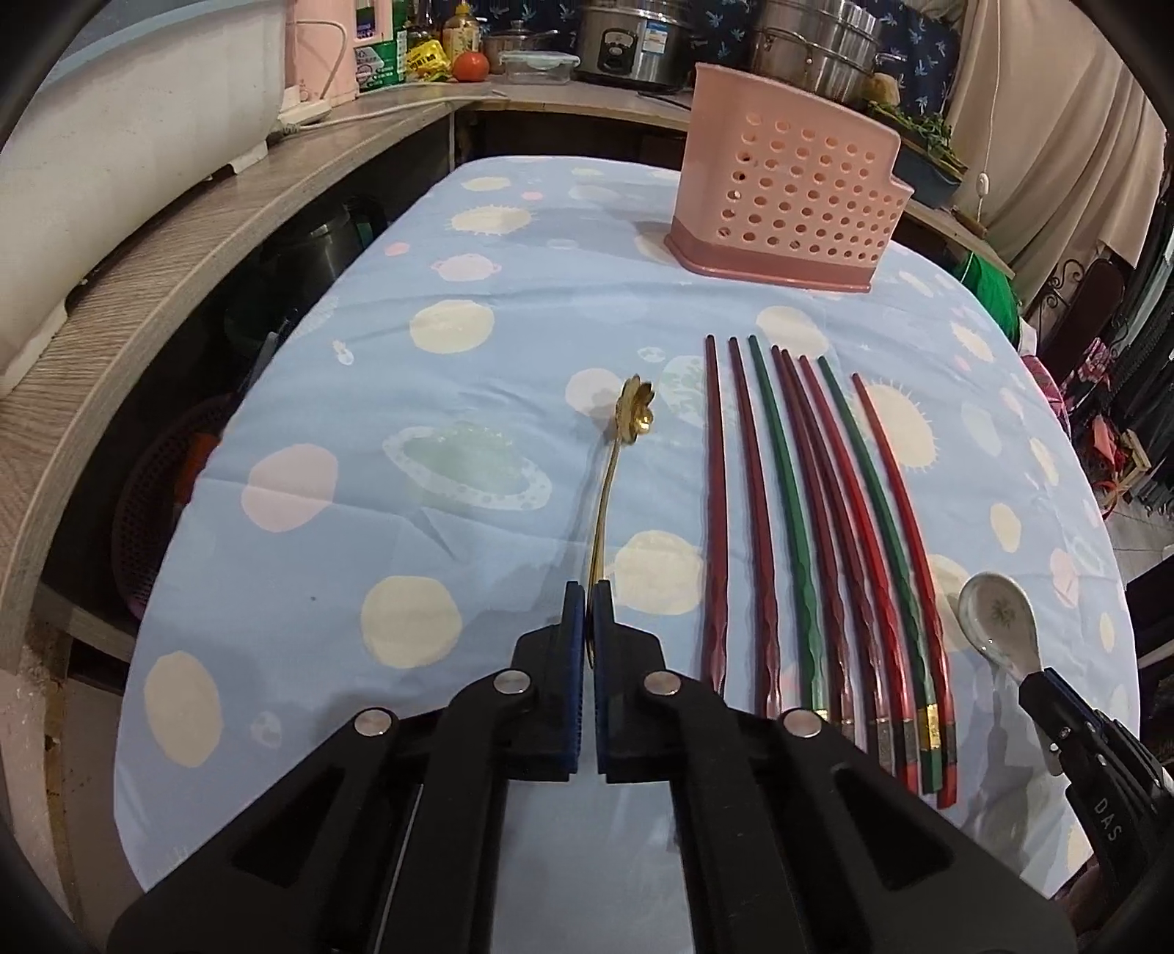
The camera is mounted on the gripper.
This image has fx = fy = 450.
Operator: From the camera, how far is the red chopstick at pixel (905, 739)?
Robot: approx. 12.0 centimeters
